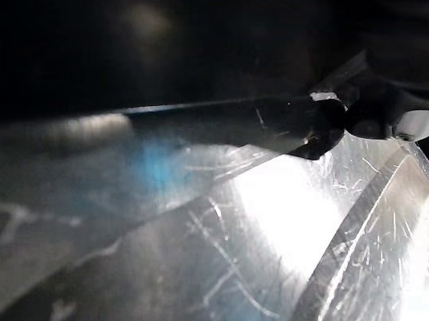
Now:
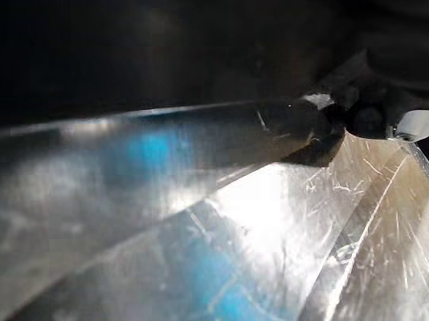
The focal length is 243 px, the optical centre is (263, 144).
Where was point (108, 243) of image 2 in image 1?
moved
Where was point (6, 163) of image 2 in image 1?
on the gripper
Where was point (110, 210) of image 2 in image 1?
moved
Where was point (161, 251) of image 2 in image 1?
moved
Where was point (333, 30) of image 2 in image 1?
on the gripper
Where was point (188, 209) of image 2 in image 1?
moved
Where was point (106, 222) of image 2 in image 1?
moved
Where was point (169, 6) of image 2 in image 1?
on the gripper
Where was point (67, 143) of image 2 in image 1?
moved
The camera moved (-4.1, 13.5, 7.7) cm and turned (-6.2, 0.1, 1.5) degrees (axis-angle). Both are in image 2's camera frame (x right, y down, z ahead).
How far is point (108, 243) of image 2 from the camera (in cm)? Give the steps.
Same point in image 1: it moved, so can't triangulate
Estimated depth ≈ 5.9 cm
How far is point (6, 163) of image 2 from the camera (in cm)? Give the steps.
Same point in image 1: it moves with the camera, so can't triangulate
Estimated depth ≈ 5.2 cm
